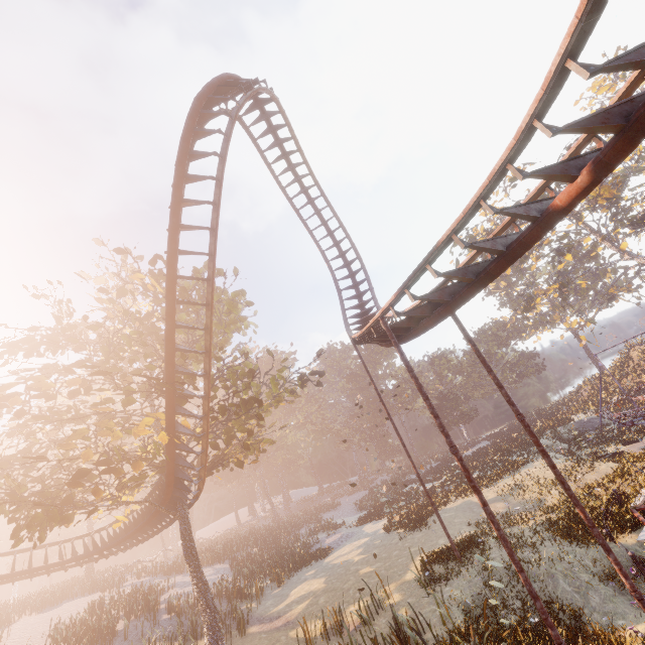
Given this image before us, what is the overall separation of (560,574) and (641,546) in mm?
2667

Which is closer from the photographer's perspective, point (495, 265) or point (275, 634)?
point (495, 265)

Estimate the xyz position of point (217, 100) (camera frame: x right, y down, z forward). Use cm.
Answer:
(-401, -847, 1229)

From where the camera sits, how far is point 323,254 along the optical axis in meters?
22.3

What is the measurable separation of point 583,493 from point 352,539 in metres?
17.3

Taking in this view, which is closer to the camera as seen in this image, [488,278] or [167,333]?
[488,278]

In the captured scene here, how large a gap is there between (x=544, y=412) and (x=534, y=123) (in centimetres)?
5263

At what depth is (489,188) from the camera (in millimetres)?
5680

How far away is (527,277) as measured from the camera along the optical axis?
228 ft

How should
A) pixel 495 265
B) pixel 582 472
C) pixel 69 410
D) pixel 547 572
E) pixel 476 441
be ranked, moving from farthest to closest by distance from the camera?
pixel 476 441
pixel 582 472
pixel 69 410
pixel 547 572
pixel 495 265

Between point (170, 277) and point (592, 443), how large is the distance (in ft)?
106

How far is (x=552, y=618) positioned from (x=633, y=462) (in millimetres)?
13202

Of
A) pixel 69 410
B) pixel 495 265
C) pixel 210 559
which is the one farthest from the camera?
pixel 210 559

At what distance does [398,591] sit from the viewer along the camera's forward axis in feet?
46.4

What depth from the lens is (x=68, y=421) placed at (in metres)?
13.6

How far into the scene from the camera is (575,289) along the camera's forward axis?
170 feet

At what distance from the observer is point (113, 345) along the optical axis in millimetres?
13531

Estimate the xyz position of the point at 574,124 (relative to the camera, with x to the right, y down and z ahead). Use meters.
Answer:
(3.55, -2.78, 4.53)

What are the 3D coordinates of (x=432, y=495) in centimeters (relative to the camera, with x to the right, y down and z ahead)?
(988, 1548, 2888)

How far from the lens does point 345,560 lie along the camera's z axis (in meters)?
21.7

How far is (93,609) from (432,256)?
33239mm

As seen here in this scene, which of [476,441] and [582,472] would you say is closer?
[582,472]

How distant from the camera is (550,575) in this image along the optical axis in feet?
36.4
